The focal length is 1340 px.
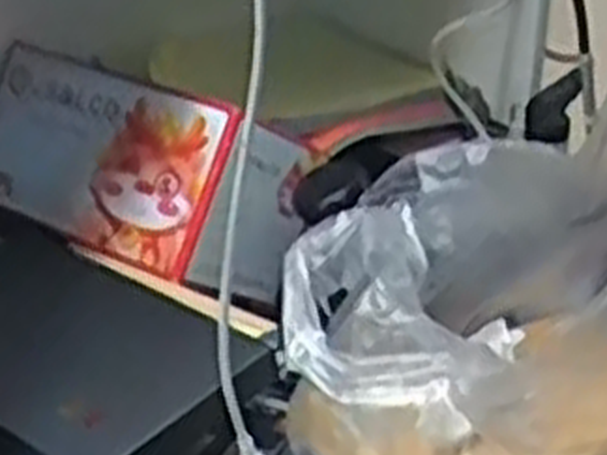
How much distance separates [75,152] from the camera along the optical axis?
2.439ft

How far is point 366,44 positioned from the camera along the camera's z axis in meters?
0.95

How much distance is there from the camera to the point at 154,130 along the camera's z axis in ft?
2.35

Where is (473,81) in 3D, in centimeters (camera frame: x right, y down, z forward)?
(11.8, -10.2, 94.3)

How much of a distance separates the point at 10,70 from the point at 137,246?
0.15m

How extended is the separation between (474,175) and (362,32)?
0.39 meters

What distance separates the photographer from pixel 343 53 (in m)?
0.98

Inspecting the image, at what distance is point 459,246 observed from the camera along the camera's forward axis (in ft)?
2.00

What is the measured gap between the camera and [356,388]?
0.50 metres

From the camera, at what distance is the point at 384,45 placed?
3.059ft

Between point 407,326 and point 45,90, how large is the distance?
340 mm

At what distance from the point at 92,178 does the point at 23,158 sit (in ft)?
0.18

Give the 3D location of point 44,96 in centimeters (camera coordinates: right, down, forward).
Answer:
(-14.8, -7.5, 76.8)

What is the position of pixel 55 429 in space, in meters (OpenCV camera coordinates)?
(-0.100, 0.082, 0.539)

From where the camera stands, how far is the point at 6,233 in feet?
2.60

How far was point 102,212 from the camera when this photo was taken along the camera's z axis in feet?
2.38

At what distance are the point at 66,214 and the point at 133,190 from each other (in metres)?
0.05

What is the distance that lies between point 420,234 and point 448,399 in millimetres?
134
